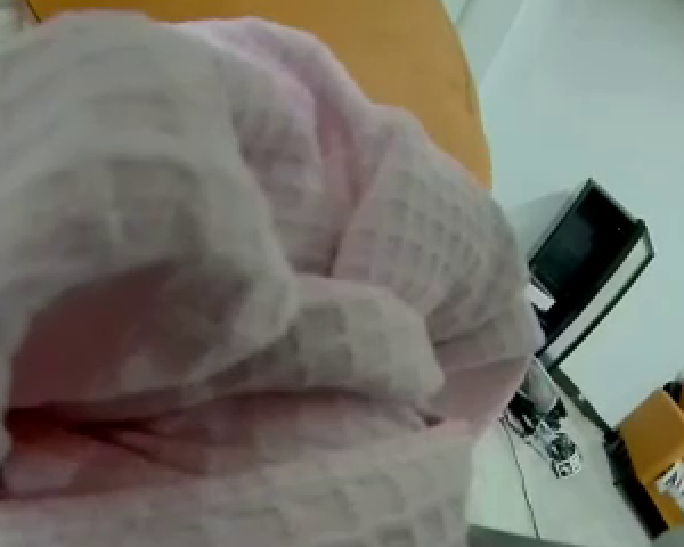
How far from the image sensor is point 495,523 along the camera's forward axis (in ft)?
2.575

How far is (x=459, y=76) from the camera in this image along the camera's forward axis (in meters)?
0.329

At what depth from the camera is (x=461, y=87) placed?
0.331 meters

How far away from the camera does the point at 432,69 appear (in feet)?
1.002

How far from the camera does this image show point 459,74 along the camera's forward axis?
1.078 feet

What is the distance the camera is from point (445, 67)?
0.316m
